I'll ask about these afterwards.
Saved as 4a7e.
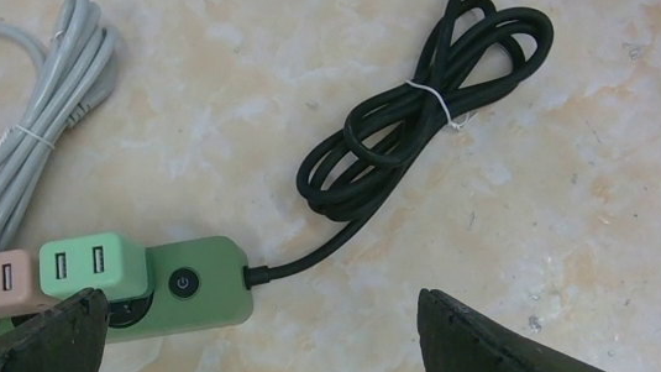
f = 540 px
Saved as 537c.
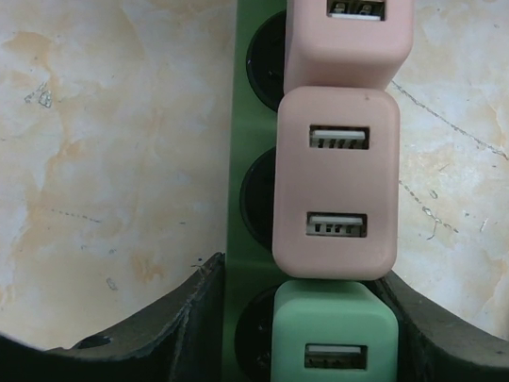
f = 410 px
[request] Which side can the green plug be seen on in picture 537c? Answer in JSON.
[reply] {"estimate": "right"}
